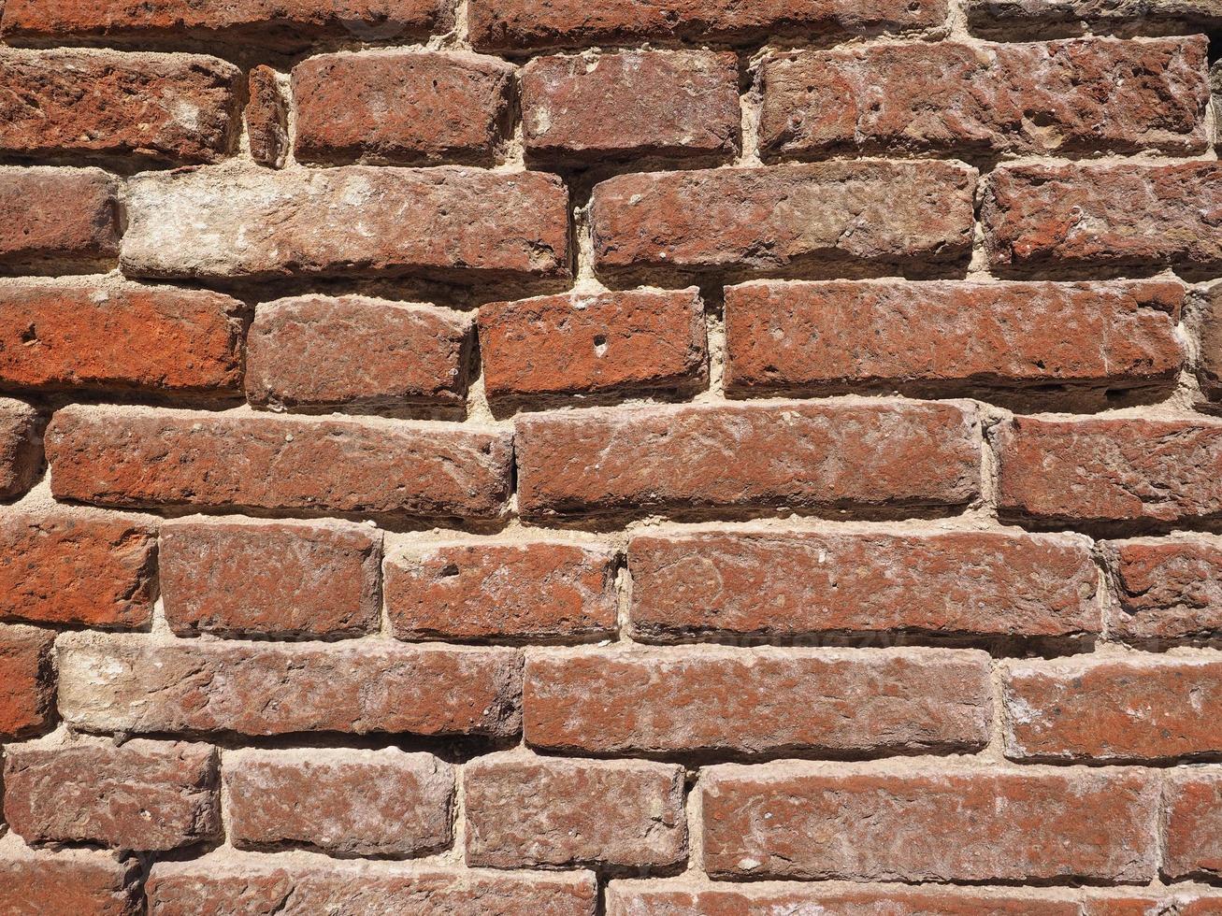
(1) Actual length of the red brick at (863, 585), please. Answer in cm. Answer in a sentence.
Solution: I'd guess 24.8 cm.
